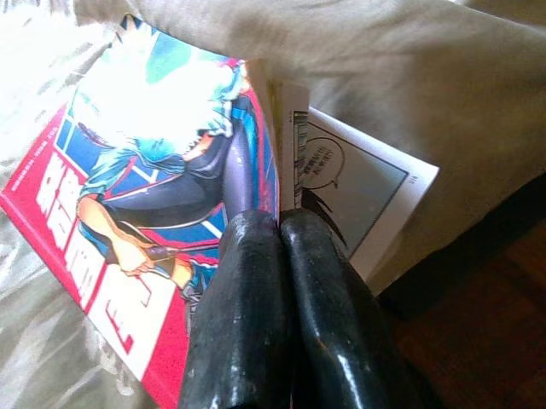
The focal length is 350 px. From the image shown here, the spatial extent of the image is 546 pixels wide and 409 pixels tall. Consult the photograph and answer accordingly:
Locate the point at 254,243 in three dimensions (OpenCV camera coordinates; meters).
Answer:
(-0.003, 0.008, 0.072)

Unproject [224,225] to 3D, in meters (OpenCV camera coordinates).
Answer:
(-0.019, 0.009, 0.138)

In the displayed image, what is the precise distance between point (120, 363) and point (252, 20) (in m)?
0.192

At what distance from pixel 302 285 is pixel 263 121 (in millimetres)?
86

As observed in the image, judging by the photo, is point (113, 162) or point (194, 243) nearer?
point (194, 243)

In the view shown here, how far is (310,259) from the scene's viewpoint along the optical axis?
0.222 feet

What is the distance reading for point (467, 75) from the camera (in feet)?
0.496

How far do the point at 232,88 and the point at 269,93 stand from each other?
0.021 m

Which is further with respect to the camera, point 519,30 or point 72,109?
point 72,109

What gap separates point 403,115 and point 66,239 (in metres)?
0.182

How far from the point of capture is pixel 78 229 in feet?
0.583

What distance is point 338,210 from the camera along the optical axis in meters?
0.145

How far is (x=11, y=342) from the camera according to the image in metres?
0.182

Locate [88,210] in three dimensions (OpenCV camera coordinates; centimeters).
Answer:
(-9.6, 0.3, 17.8)

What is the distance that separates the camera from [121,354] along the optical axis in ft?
0.494

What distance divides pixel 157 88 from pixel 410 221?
147 mm

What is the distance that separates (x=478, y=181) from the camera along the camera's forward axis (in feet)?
0.510

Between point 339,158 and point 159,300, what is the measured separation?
102 mm

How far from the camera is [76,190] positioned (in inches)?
7.28

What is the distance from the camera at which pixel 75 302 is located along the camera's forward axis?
0.584 ft
